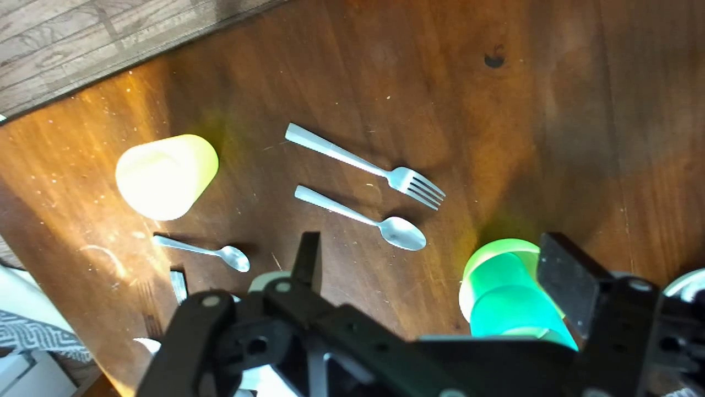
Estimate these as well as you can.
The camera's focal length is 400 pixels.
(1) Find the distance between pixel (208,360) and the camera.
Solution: It's 0.088 m away.
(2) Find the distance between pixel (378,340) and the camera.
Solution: It's 0.087 m away.
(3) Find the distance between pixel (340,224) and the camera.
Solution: It's 0.482 m away.
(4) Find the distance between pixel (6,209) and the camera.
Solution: It's 0.527 m away.
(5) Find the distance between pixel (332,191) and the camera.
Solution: It's 0.466 m away.
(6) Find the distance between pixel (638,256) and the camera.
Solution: It's 0.452 m away.
